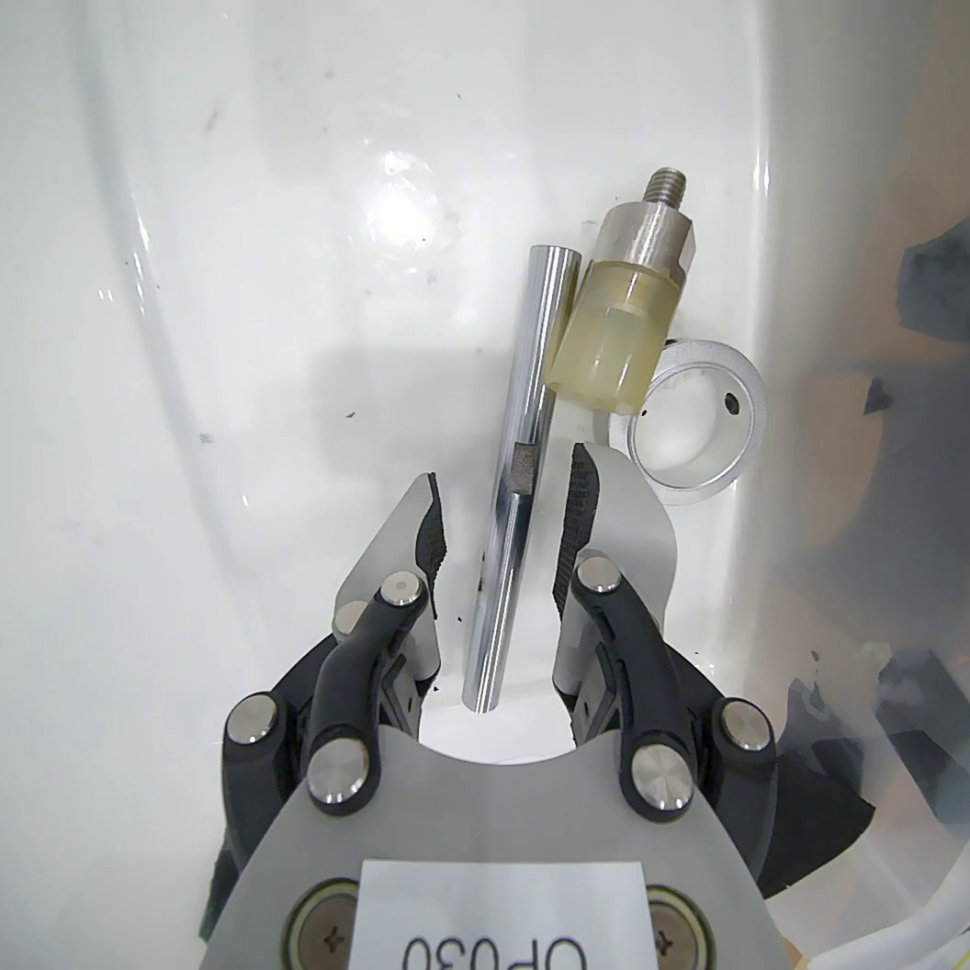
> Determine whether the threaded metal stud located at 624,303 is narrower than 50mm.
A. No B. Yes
B.
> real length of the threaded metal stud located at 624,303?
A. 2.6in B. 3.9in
A.
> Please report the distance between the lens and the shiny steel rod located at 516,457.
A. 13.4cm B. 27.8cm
A.
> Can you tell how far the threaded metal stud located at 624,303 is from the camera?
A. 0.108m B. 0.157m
A.
